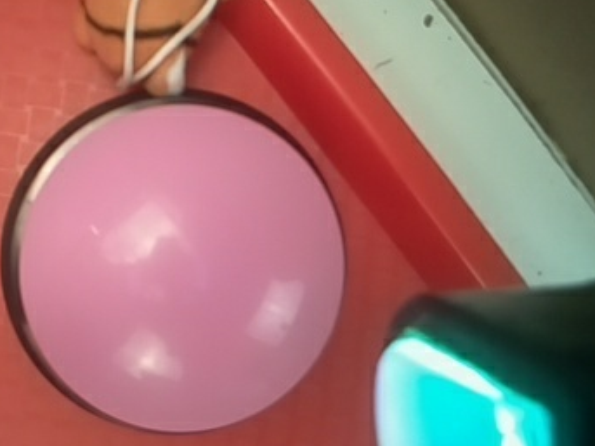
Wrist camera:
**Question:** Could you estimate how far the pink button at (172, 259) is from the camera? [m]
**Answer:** approximately 0.118 m

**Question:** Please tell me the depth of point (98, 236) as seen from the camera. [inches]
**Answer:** approximately 4.5 in

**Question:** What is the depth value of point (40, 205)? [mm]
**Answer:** approximately 113 mm

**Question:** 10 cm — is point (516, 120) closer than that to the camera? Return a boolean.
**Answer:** false

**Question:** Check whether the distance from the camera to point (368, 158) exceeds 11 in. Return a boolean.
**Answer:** false

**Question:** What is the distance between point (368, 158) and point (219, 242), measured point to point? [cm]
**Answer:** approximately 5.4 cm

